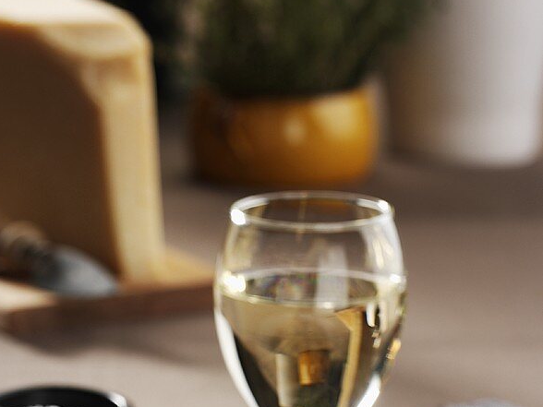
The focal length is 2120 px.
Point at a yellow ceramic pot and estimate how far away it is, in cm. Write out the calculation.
Pixel: (283, 139)
Edge pixels: (191, 139), (377, 137)
Apparent size = √((377 − 191)² + (139 − 137)²) = 186 px
True size ≈ 13.6 cm
Depth = focal length × true size / apparent size = 2120 × 13.6 / 186 = 155.0 cm
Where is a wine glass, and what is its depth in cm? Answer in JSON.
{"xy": [309, 314], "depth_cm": 83.1}
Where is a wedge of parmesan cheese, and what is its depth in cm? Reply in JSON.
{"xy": [37, 110], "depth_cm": 132.2}
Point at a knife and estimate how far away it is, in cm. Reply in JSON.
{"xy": [24, 252], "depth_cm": 126.0}
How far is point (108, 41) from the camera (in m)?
1.279
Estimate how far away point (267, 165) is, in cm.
155.9
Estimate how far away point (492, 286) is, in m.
1.313
